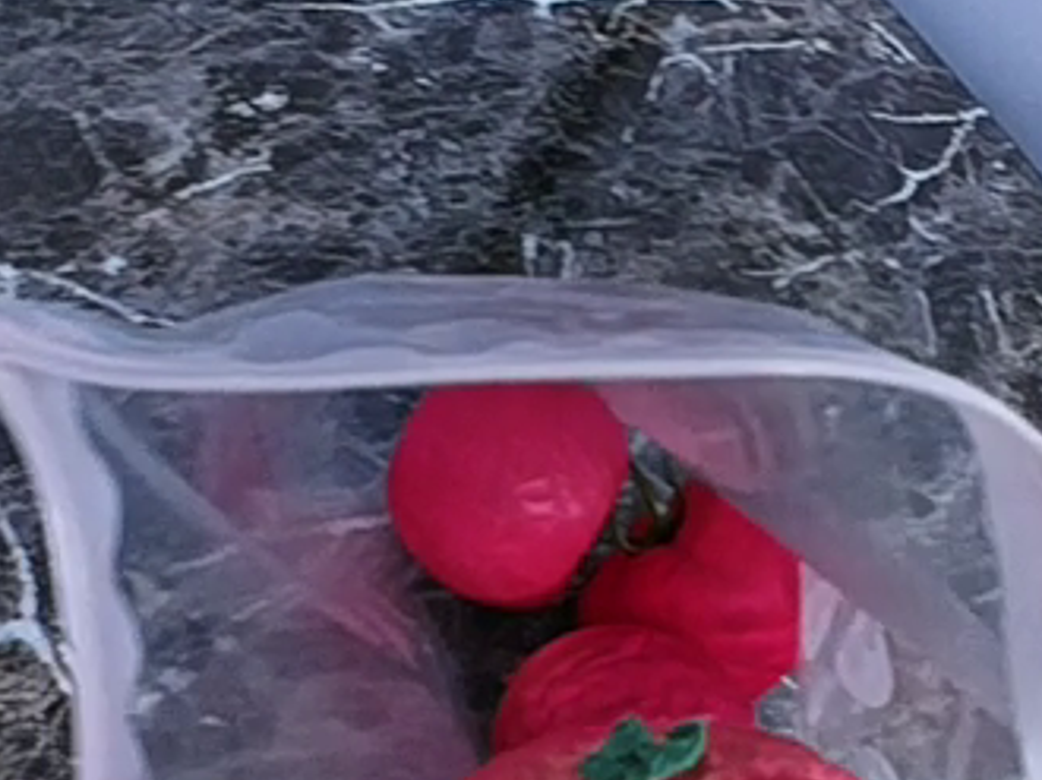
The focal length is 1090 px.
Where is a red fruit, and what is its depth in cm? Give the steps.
Pixel: (509, 468)
Endpoints: (389, 497), (617, 497)
Size in pixels = 617 - 389 = 228 px
Physical size ≈ 7.0 cm
Depth = focal length * physical size / size in pixels = 1090 * 7.0 / 228 = 33.5 cm
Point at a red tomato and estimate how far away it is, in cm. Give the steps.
Pixel: (601, 674)
Endpoints: (506, 693), (717, 670)
Size in pixels = sqrt((717 - 506)^2 + (693 - 670)^2) = 212 px
Physical size ≈ 5.7 cm
Depth = focal length * physical size / size in pixels = 1090 * 5.7 / 212 = 29.3 cm
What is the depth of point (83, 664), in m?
0.288
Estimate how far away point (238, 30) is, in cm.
44.4
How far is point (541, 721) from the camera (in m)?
0.269
